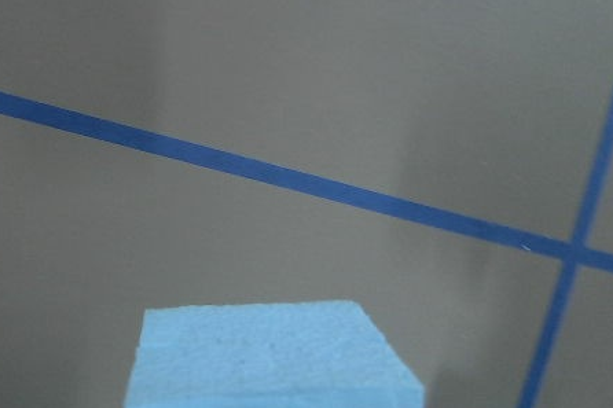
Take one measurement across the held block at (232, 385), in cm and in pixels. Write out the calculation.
Physical span ≈ 4.5 cm
Edges: (128, 385), (422, 385)
Apparent span = 422 - 128 = 294 px
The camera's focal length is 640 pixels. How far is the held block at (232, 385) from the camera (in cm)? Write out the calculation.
Depth = focal length * physical span / apparent span = 640 * 4.5 / 294 = 9.8 cm
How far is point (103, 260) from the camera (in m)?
0.31
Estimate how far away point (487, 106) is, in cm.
33.1
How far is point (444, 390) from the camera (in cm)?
34.2
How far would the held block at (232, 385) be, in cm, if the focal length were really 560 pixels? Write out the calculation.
Depth = focal length * physical span / apparent span = 560 * 4.5 / 294 = 8.6 cm
